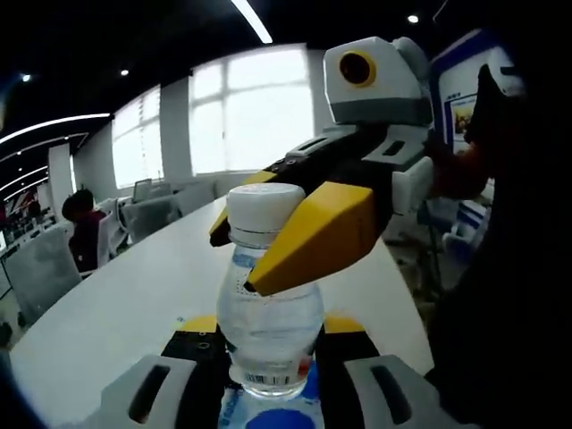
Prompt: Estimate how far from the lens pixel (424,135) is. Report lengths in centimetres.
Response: 6.5 cm.

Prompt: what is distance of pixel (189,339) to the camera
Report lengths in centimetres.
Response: 7.4 cm.

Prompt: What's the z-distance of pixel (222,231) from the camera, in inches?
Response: 4.0 in.

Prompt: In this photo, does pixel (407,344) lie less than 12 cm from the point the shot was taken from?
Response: No.

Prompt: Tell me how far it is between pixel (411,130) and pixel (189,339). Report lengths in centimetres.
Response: 15.5 cm.

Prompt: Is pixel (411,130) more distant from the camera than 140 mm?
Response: No.

